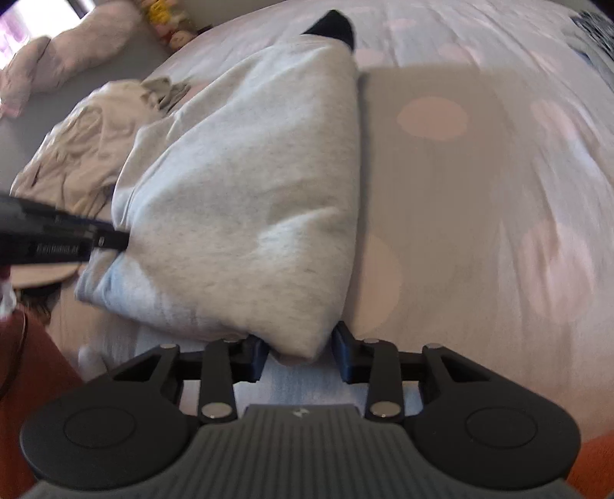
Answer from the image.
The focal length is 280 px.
> Less than 7 cm from the camera: is that where the spot at column 448, row 342 is?
A) No
B) Yes
A) No
> depth of the sweatshirt at column 250, row 199
A) 16.6 cm
B) 23.4 cm
C) 8.4 cm
D) 11.8 cm
A) 16.6 cm
> camera to the dotted bedspread at column 499, row 192 distance pls
A) 17.2 cm
B) 9.8 cm
A) 17.2 cm
> Calculate the distance from the dotted bedspread at column 499, row 192 to the spot at column 128, row 216.
A) 55.8 cm
B) 29.8 cm
B) 29.8 cm
> Can you estimate how far the sweatshirt at column 250, row 199 is from the spot at column 498, row 260?
A) 7.5 cm
B) 16.0 cm
B) 16.0 cm
> Is it more than 20 cm from the camera to the spot at column 498, row 260?
A) Yes
B) No
B) No
> Depth reading at the spot at column 241, row 370?
A) 13.5 cm
B) 9.0 cm
B) 9.0 cm
